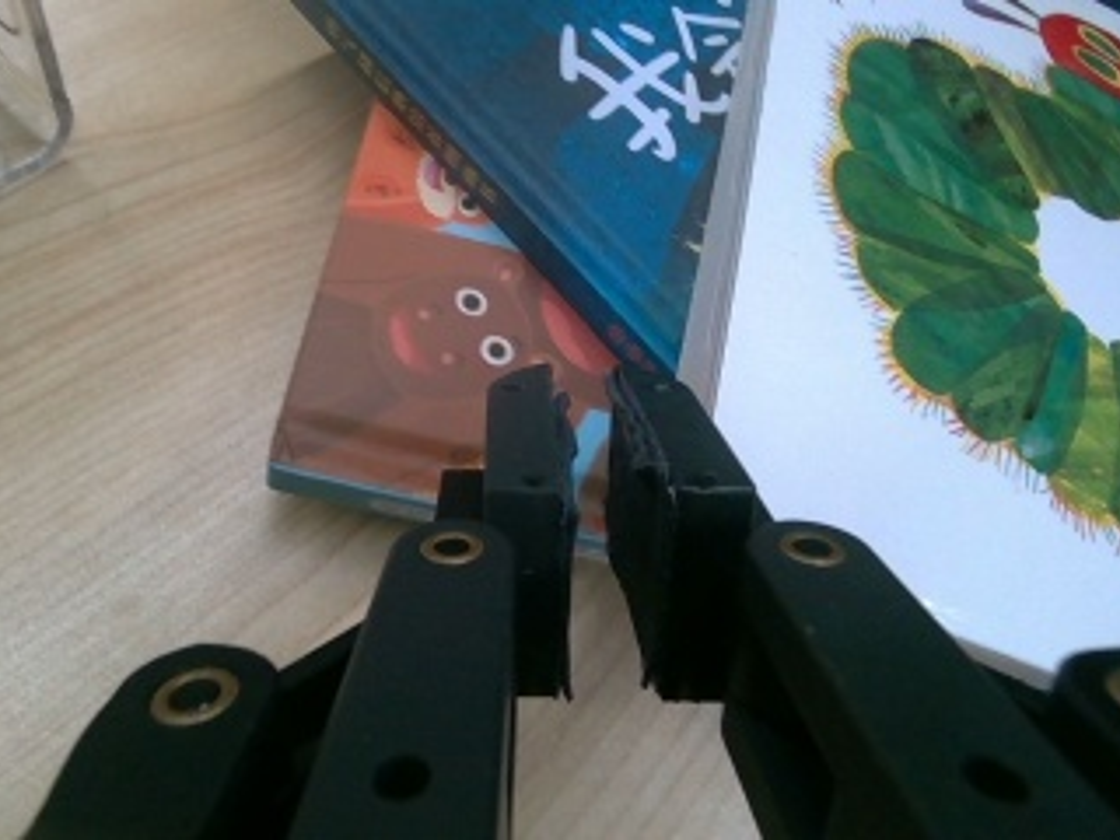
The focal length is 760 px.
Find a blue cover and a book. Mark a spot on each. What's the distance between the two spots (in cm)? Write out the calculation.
Blue cover: at (572, 92), depth ≈ 14.4 cm
Book: at (439, 313), depth ≈ 12.8 cm
Gap across the image ≈ 5.0 cm
Depth gap = 14.4 - 12.8 = 1.6 cm
Straight-line distance = sqrt(gap across the image^2 + depth gap^2) = sqrt(5.0^2 + 1.6^2) = 5.2 cm
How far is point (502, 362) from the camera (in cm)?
12.8
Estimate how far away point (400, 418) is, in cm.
11.9
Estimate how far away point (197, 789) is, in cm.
5.0
